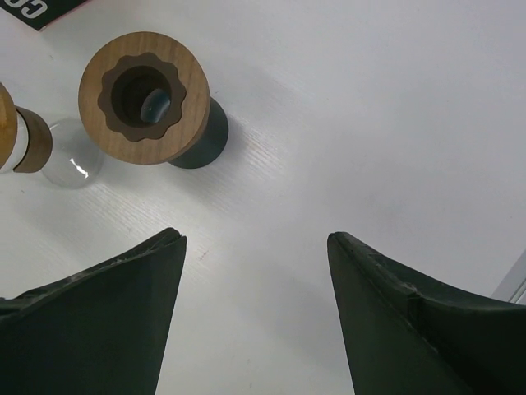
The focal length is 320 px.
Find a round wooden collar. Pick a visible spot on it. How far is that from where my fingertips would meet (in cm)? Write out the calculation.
Where the fingertips would meet: at (255, 235), depth ≈ 14.9 cm
Round wooden collar: at (143, 62), depth ≈ 24.0 cm
Forward = object depth - fingertip depth = 24.0 - 14.9 = 9.1 cm
Right of the fingertips ≈ -8.6 cm
Down from the fingertips ≈ -11.8 cm
Distance = √(forward² + right² + down²) = √(9.1² + (-8.6)² + (-11.8)²) = 17.2 cm
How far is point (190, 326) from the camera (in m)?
0.383
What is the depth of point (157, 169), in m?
0.385
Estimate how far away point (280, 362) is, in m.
0.377
